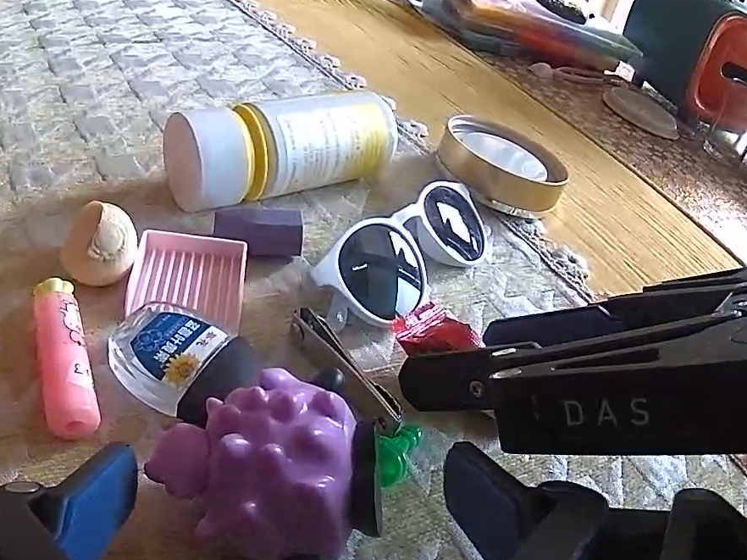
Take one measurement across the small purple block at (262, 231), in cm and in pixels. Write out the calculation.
Real size ~ 3.7 cm
Edge pixels: (213, 229), (302, 234)
Size in the image = sqrt((302 - 213)**2 + (234 - 229)**2) = 89 px
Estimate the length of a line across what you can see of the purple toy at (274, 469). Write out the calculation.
Real size ~ 5.3 cm
Edge pixels: (198, 427), (379, 528)
Size in the image = sqrt((379 - 198)**2 + (528 - 427)**2) = 207 px
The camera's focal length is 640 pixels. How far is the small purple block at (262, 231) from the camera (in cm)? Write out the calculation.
Depth = focal length * real size / size in the image = 640 * 3.7 / 89 = 26.6 cm
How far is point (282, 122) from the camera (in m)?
0.270
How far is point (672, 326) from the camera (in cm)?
13.3
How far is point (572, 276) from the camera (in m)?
0.297
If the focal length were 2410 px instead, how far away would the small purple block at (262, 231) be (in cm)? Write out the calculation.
Depth = focal length * real size / size in the image = 2410 * 3.7 / 89 = 100.2 cm
